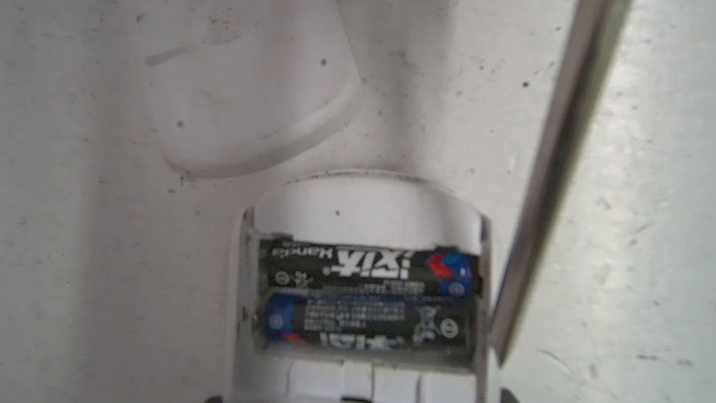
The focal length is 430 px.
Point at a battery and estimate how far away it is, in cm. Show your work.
Position in the image: (297, 265)
Opposite edges: (258, 262), (477, 274)
Size in the image = sqrt((477 - 258)^2 + (274 - 262)^2) = 219 px
Actual size ≈ 4.1 cm
Depth = focal length * actual size / size in the image = 430 * 4.1 / 219 = 8.1 cm
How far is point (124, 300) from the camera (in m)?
0.111
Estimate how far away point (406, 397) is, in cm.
7.4
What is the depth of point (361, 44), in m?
0.102
